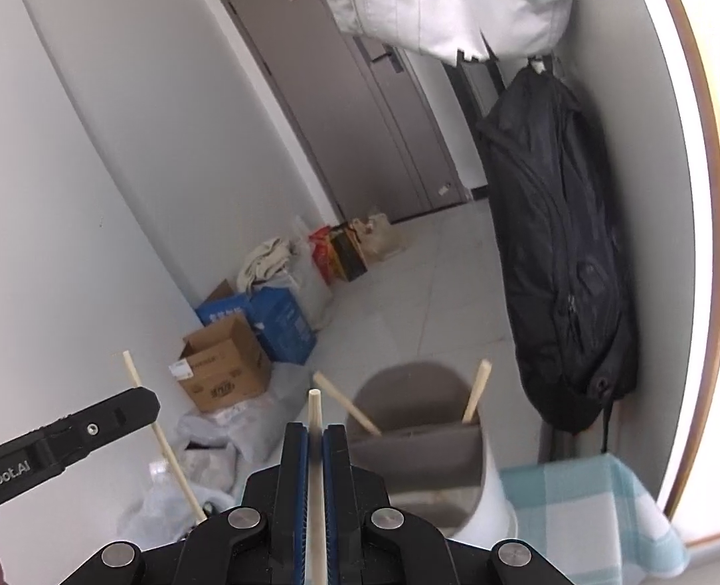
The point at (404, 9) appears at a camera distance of 11.6 in.
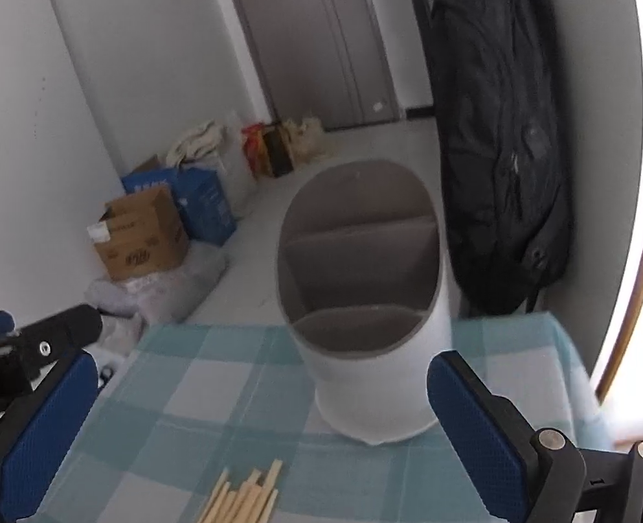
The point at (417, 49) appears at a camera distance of 81.0 in.
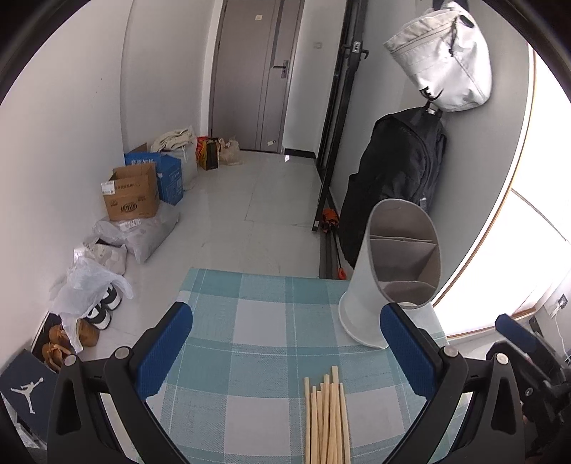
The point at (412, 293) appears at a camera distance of 8.8 in.
